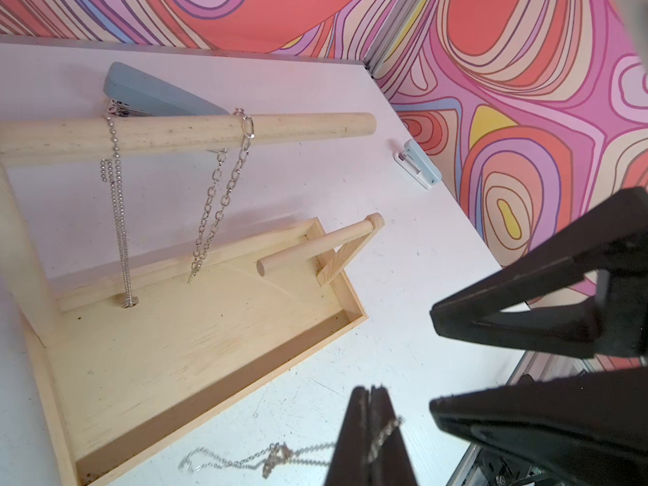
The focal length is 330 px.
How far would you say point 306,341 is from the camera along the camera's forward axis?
1.386ft

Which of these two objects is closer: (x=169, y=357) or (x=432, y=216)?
(x=169, y=357)

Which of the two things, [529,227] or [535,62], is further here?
[529,227]

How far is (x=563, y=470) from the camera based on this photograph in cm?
9.2

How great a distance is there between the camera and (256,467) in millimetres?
348

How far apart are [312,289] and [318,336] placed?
60 millimetres

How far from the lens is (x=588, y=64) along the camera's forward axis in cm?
51.1

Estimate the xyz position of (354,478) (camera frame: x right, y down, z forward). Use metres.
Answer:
(0.006, 0.042, 0.066)

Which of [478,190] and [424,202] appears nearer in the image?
[424,202]

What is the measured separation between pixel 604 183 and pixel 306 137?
0.618 m

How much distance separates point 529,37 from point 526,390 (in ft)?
2.355

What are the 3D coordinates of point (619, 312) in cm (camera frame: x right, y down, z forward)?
(10.9, 2.4, 11.0)

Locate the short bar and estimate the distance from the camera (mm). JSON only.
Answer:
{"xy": [311, 249], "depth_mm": 307}

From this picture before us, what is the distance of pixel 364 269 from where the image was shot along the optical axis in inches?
20.30

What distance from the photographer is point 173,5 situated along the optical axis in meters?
0.522

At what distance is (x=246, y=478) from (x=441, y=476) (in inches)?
9.71

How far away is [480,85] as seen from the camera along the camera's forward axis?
0.663 metres

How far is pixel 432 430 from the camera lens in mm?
444

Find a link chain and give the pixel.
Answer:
(225,199)

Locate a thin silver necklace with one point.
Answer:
(273, 456)

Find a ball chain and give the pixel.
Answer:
(119, 216)
